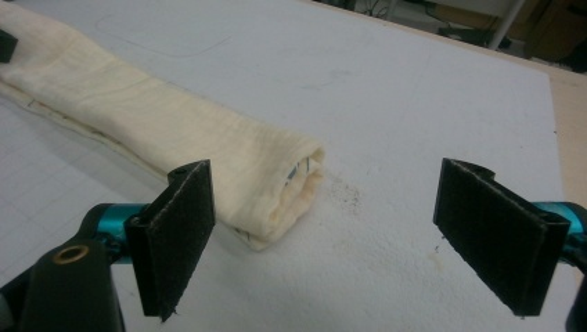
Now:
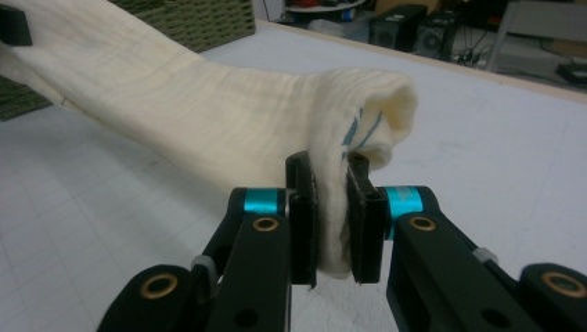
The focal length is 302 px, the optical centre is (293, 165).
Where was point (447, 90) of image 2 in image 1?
[341, 29]
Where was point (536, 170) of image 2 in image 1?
[406, 90]
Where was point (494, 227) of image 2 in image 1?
[373, 132]
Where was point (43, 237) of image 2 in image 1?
out of view
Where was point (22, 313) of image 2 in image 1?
out of view
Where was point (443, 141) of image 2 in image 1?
[336, 70]
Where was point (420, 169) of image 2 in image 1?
[315, 92]
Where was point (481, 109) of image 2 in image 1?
[367, 45]
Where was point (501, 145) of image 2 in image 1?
[382, 72]
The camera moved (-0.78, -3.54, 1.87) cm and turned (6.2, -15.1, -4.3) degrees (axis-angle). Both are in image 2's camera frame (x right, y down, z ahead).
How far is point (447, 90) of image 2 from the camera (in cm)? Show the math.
In image 1: (341, 29)
Lens distortion: small
Without the rotation = (341, 29) rotated by (-6.2, 15.1, 4.3) degrees = (434, 64)
Shift in y = 64 - 90 = -26 px
Pixels from centre = 64 - 165 = -101 px
Depth = (focal length * move down - pixels from centre * move ahead) / shift = (302 * (-3.54) - (-101) * 1.87) / (-26) = (-1069.08 - (-188.87)) / (-26) = -880.21 / (-26) = 33.9 cm
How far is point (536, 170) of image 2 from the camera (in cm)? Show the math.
In image 1: (406, 90)
Lens distortion: small
Without the rotation = (406, 90) rotated by (-6.2, 15.1, 4.3) degrees = (511, 128)
Shift in y = 128 - 170 = -42 px
Pixels from centre = 128 - 165 = -37 px
Depth = (focal length * move down - pixels from centre * move ahead) / shift = (302 * (-3.54) - (-37) * 1.87) / (-42) = (-1069.08 - (-69.19)) / (-42) = -999.89 / (-42) = 23.8 cm
